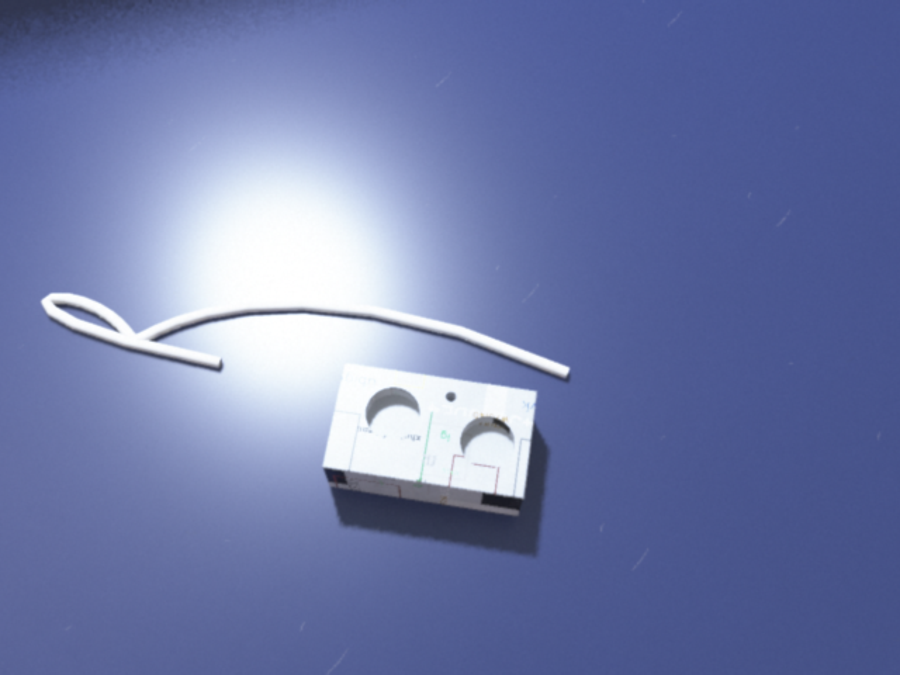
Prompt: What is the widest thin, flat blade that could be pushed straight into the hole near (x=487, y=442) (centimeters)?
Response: 2.7

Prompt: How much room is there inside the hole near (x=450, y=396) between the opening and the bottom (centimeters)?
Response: 0.8

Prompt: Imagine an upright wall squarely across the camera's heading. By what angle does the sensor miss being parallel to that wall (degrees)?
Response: 66

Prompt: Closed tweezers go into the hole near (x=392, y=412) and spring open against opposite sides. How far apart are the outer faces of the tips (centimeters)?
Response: 2.7

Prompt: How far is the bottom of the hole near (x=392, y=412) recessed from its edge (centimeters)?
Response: 1.1

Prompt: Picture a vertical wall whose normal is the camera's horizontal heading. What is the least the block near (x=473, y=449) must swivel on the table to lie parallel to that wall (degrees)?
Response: 9

